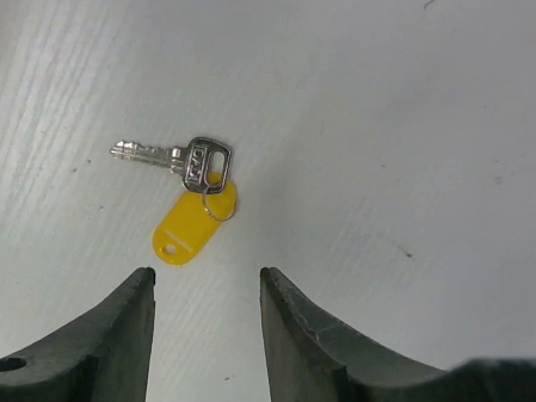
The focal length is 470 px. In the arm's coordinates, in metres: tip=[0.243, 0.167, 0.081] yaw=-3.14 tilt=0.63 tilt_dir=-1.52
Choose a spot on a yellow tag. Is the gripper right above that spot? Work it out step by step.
Yellow tag: pixel (188, 227)
Going straight down, the gripper lands at: (213, 223)
Offset right in the image ≈ -0.012 m
Offset up in the image ≈ -0.002 m
Image right, in the arm's axes = (cos(yaw), sin(yaw)) = (cos(-3.14), sin(-3.14)) = (-1.000, -0.002)
Image up, in the arm's axes = (-sin(yaw), cos(yaw)) = (0.002, -1.000)
Move = offset right × image right + offset up × image up = -0.012 × (-1.000, -0.002) + (-0.002) × (0.002, -1.000) = (0.012, 0.002) m
Target = tip + move = (0.243, 0.167) + (0.012, 0.002) = (0.255, 0.169) m
Length of the move = √(0.012² + 0.002²) = 0.012 m
Lined up (within 0.02 m)? 0.012 < 0.02, so yes
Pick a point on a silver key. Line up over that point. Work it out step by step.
Silver key: pixel (188, 161)
Going straight down, the gripper lands at: (213, 223)
Offset right in the image ≈ -0.011 m
Offset up in the image ≈ 0.028 m
Image right, in the arm's axes = (cos(yaw), sin(yaw)) = (cos(-3.14), sin(-3.14)) = (-1.000, -0.002)
Image up, in the arm's axes = (-sin(yaw), cos(yaw)) = (0.002, -1.000)
Move = offset right × image right + offset up × image up = -0.011 × (-1.000, -0.002) + 0.028 × (0.002, -1.000) = (0.011, -0.028) m
Target = tip + move = (0.243, 0.167) + (0.011, -0.028) = (0.254, 0.139) m
Length of the move = √(0.011² + (-0.028)²) = 0.030 m
Already lined up (within 0.02 m)? 0.030 ≥ 0.02, so no
